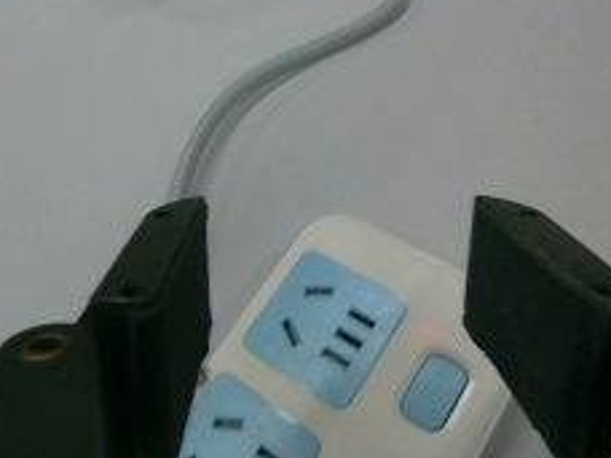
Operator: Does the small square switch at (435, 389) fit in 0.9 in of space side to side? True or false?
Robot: true
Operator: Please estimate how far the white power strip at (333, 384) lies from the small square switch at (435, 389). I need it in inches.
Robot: Somewhere around 1.0 in.
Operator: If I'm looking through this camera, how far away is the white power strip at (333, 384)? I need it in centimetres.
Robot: About 15.0 cm from the camera.
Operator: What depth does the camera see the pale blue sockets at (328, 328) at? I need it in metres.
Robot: 0.157 m from the camera.
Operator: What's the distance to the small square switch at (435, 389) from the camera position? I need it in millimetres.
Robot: It's about 146 mm away.
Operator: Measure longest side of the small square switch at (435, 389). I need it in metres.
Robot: Around 0.018 m long.
